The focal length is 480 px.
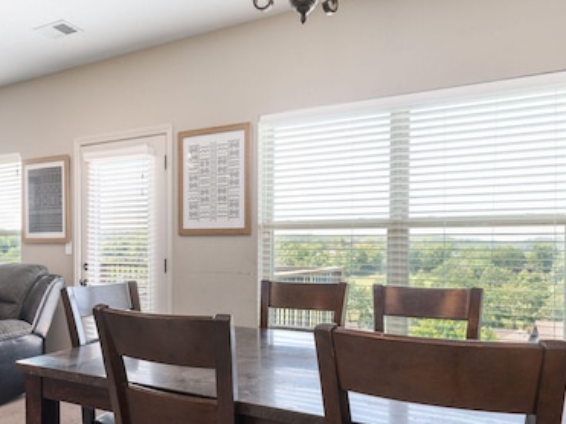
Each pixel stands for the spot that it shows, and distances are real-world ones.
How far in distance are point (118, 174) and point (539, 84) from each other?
2908 mm

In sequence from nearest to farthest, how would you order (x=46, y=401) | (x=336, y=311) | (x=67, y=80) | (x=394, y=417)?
(x=394, y=417) → (x=46, y=401) → (x=336, y=311) → (x=67, y=80)

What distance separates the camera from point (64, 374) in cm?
139

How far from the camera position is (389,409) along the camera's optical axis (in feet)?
3.83

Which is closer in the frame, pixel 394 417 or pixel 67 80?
pixel 394 417

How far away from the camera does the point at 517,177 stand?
8.88ft

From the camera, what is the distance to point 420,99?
2.90 m

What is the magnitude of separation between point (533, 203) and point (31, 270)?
3601mm

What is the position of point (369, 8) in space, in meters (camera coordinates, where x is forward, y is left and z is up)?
(3.07, -0.50, 1.20)

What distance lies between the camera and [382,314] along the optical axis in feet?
6.89

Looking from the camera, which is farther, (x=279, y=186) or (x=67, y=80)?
(x=67, y=80)

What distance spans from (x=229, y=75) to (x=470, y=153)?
167cm

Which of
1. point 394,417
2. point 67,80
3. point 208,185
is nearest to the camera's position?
point 394,417

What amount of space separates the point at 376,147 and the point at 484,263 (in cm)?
90

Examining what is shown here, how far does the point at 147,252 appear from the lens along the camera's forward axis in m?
3.69

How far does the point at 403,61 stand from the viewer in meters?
2.97

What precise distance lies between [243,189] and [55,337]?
224cm

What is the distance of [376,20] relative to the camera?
10.0 feet

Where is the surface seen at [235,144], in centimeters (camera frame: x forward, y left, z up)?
(335, 34, 46)

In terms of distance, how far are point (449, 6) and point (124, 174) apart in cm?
252

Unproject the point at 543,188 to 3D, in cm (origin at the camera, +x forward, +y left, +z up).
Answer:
(266, -133, 11)

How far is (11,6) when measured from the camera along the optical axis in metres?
3.02

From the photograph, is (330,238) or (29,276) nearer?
(330,238)
